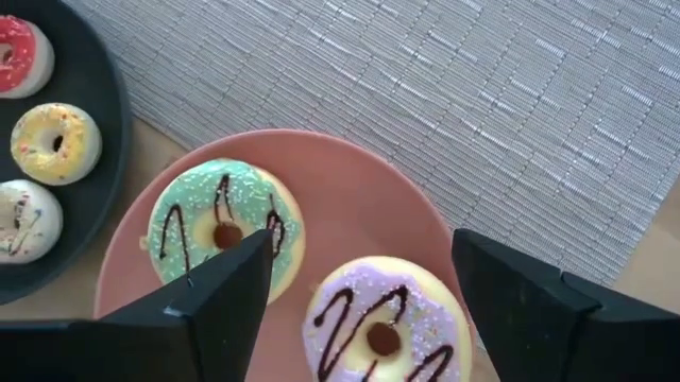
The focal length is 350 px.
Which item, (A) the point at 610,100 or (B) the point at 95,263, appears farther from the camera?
(B) the point at 95,263

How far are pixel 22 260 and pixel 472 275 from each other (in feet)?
0.810

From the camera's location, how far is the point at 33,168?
201 millimetres

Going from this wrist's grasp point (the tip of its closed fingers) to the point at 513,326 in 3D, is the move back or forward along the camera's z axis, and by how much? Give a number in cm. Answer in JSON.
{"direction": "back", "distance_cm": 3.1}

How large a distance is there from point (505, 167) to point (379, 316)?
0.114 m

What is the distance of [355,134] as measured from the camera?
0.210 metres

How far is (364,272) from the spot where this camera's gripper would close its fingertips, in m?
0.056

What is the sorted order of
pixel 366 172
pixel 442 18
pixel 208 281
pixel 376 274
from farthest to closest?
pixel 442 18 > pixel 366 172 > pixel 376 274 > pixel 208 281

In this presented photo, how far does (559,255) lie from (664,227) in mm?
58

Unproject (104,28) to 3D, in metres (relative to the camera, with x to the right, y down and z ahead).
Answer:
(-0.156, -0.109, 0.229)

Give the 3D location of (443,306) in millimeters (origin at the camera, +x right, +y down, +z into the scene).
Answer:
(46, 50, 150)

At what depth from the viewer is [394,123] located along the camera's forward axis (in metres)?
0.208

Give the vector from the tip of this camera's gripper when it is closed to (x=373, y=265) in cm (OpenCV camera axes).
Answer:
(0.6, 1.7, 5.2)

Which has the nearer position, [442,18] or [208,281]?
[208,281]

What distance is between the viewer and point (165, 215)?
17.4cm

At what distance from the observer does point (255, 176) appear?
0.570 ft

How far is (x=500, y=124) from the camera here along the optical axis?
0.664 feet

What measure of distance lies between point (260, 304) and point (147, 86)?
19.4cm

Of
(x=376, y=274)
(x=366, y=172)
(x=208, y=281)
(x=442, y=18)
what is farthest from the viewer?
(x=442, y=18)

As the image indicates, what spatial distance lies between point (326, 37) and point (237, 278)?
0.182 m

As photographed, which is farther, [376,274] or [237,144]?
[237,144]

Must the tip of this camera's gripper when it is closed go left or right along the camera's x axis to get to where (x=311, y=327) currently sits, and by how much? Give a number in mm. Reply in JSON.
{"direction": "left", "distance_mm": 23}

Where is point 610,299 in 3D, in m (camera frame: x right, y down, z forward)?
(0.051, 0.020, 0.064)

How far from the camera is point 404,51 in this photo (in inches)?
8.31

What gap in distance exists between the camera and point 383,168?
17.5cm

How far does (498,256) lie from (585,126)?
16.2 cm

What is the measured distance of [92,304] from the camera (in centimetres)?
21.7
